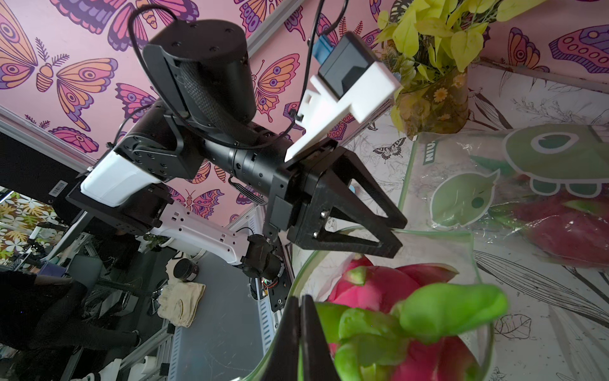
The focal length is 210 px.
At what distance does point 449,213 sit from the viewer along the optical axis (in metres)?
0.365

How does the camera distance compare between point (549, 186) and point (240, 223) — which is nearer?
point (549, 186)

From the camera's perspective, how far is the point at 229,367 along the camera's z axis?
0.549 metres

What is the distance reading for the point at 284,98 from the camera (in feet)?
2.199

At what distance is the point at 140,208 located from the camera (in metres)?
0.378

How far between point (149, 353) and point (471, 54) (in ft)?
3.786

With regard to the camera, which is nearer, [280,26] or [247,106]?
[247,106]

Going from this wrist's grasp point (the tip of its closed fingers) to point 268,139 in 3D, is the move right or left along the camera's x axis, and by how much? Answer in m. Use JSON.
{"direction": "left", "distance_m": 0.029}

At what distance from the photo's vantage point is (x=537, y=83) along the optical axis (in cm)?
45.9

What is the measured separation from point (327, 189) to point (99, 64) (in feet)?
2.216

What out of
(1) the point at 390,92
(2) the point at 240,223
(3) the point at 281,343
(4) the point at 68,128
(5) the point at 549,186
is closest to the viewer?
(3) the point at 281,343

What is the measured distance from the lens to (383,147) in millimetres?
623

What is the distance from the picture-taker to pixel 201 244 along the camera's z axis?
45.9cm

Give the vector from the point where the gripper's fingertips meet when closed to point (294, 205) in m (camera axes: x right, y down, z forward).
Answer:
(-0.004, -0.037, 0.071)

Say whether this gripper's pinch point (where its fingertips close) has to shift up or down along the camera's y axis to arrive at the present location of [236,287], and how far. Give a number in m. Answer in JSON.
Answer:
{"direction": "down", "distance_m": 0.247}

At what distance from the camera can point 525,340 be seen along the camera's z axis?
297 millimetres

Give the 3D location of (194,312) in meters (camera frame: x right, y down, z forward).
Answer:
(-0.356, 0.400, 0.728)

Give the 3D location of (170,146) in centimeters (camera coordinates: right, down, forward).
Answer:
(-12.3, -3.6, 20.5)

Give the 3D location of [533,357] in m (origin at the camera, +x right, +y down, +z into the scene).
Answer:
(0.313, 0.212, 0.286)

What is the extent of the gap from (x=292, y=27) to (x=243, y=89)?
52.4 cm

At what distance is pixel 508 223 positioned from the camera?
31.5cm

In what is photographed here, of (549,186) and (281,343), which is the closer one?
(281,343)

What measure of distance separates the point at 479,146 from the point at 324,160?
0.379 meters

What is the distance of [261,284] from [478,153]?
586 millimetres

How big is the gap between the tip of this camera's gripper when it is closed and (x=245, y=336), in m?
0.588

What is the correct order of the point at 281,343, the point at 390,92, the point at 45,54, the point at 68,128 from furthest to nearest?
the point at 68,128 > the point at 45,54 > the point at 390,92 > the point at 281,343

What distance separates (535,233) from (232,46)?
16.83 inches
